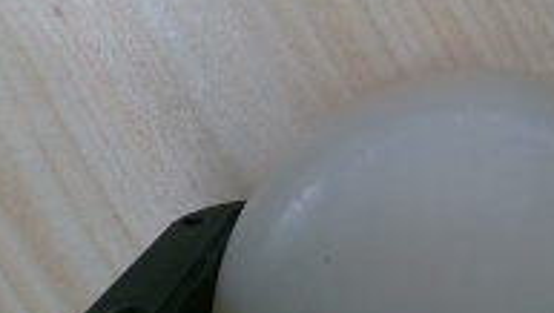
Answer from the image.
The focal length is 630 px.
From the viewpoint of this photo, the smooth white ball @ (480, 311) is 65 millimeters away.
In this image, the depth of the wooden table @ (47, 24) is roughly 112 millimeters.
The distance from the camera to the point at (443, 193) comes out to 66 millimeters.
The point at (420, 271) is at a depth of 67 millimeters.
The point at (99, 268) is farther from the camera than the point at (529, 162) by 51 millimeters.
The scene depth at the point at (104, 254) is 115 millimeters.
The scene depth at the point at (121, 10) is 109 millimeters.
